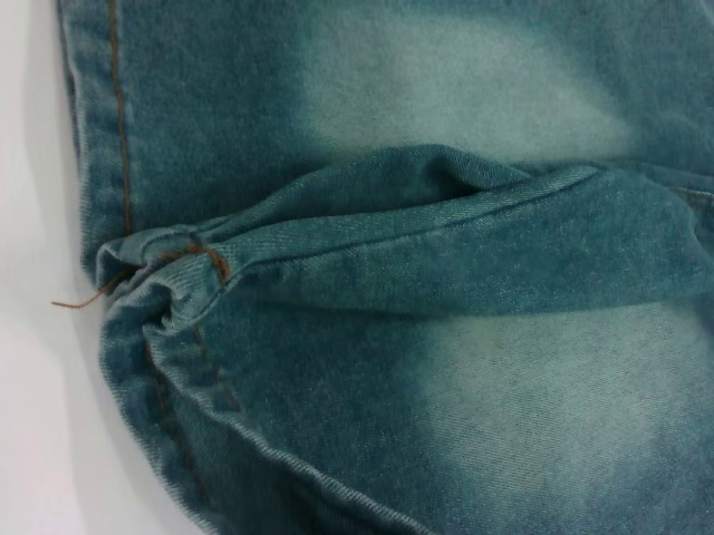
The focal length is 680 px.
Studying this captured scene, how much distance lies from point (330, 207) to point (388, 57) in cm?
8.6

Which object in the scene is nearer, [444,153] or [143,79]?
[143,79]

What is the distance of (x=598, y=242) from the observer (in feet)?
0.92

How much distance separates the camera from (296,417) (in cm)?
21.1

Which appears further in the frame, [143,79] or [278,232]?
[143,79]

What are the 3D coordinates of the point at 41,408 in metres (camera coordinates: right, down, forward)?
(-0.079, 0.035, 0.176)

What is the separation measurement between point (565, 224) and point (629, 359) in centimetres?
7.6

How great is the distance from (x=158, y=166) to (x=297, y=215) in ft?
0.14

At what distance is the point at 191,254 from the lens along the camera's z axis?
169 mm

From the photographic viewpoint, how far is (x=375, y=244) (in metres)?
0.21

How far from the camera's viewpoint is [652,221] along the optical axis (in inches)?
11.54

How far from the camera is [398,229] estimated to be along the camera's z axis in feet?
0.72

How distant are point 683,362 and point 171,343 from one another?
0.25 m

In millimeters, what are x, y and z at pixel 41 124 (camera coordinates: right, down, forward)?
(-87, -42, 194)

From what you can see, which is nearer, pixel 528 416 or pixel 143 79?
pixel 143 79

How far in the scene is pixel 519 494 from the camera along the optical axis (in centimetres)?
25.1

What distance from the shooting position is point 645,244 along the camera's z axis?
29.1cm

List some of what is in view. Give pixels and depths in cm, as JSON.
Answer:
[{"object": "hems", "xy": [167, 261], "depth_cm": 16.9}]
